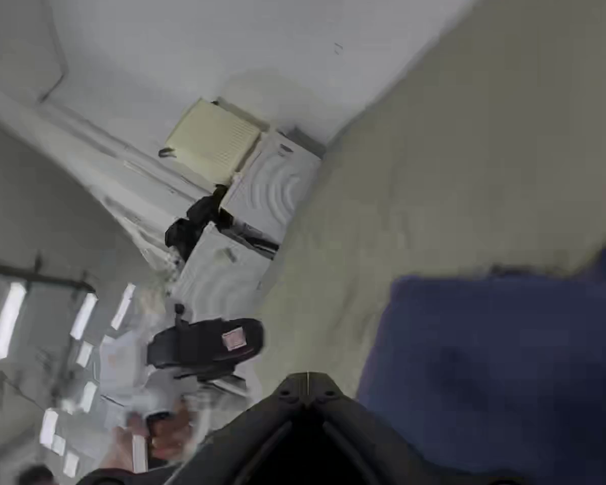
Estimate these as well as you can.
How much distance separates the camera from the surface at (x=297, y=128)? I need it in metres. Leave out the unit.
=> 1.68
How far does the surface at (x=269, y=210) lie from the point of view of this shot? I need it in metres. Leave out the unit.
=> 1.40
Tell me if the surface at (x=397, y=271) is beyond 0.7 metres from the camera. Answer yes or no.
=> no
Tell me whether the surface at (x=168, y=189) is closer to the camera than the surface at (x=178, y=46). Answer yes or no.
=> no
Ranking the surface at (x=466, y=201) and the surface at (x=328, y=103) by distance from the camera, which comes out farther?
=> surface at (x=328, y=103)
How far would I have to move to get from the surface at (x=178, y=46) to the surface at (x=297, y=128) in a straight line? I need it in metres. Leave out the unit.
=> 0.89
